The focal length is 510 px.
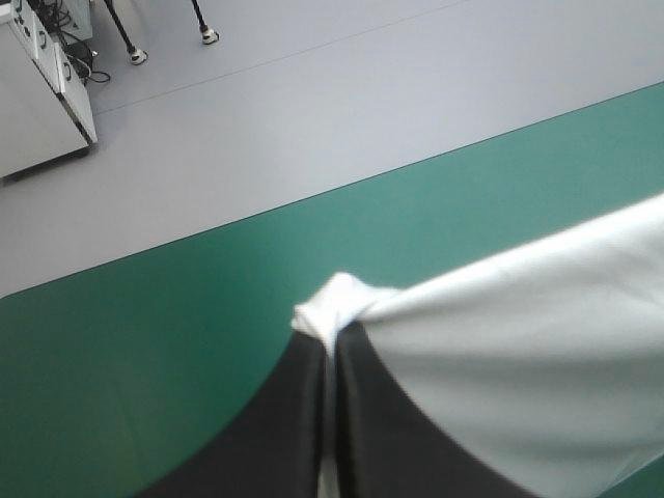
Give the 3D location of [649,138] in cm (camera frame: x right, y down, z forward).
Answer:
(42.1, -11.1, 67.8)

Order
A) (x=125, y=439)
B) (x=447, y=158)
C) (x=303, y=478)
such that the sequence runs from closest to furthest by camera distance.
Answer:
(x=303, y=478), (x=125, y=439), (x=447, y=158)

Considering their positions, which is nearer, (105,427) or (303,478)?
(303,478)

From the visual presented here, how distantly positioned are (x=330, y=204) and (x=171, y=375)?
28.7 centimetres

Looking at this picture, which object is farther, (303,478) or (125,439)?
(125,439)

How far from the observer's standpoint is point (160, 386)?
1.828 ft

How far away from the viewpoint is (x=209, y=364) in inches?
22.24

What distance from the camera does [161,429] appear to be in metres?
0.526

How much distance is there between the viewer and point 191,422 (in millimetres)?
526

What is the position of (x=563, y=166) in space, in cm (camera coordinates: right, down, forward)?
(30.6, -7.4, 67.0)

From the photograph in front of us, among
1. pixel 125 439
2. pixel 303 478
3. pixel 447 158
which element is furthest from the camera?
pixel 447 158

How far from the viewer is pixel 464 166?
0.698m

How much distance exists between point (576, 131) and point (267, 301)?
476mm

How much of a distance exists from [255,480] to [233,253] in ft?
2.002

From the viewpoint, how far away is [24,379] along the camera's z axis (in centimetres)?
58.8

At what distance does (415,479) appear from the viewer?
61mm

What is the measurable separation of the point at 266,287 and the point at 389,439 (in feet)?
1.823

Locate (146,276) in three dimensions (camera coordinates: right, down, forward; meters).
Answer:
(-0.231, 0.068, 0.658)

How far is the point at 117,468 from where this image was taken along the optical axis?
50.8 cm

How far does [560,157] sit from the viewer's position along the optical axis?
0.681 m

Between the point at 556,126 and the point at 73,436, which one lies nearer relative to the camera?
the point at 73,436

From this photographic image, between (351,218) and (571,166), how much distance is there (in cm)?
29.1

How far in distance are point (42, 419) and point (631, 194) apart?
718 millimetres
